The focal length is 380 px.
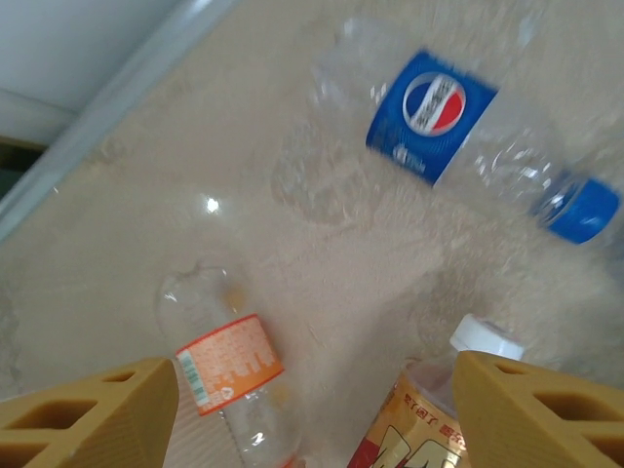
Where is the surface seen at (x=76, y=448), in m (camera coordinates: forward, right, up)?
(0.057, -0.035, -0.033)

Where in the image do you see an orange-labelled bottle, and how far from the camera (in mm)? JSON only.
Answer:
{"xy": [225, 367], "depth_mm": 223}

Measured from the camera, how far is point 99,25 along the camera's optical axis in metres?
0.363

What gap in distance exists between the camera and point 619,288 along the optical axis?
0.613ft

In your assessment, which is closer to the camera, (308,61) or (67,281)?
(308,61)

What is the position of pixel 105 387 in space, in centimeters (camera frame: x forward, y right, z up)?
(7.5, -4.0, -3.1)

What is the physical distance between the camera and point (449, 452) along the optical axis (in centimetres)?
16.6

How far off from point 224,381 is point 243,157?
15.5 centimetres

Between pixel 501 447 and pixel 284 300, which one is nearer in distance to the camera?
pixel 501 447

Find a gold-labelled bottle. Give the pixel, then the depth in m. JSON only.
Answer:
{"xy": [429, 429], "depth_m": 0.169}

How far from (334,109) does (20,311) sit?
405 mm

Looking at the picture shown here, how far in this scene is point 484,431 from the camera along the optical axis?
0.257 ft

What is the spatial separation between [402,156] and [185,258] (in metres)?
0.196

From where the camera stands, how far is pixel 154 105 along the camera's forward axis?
321mm

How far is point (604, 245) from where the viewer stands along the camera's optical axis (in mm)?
190

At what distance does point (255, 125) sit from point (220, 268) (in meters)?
0.110

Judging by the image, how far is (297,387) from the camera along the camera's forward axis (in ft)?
0.855

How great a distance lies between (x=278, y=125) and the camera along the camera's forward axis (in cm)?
27.0

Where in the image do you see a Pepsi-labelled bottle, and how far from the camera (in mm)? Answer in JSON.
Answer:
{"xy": [439, 107], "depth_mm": 168}

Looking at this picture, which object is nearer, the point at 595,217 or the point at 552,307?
the point at 595,217
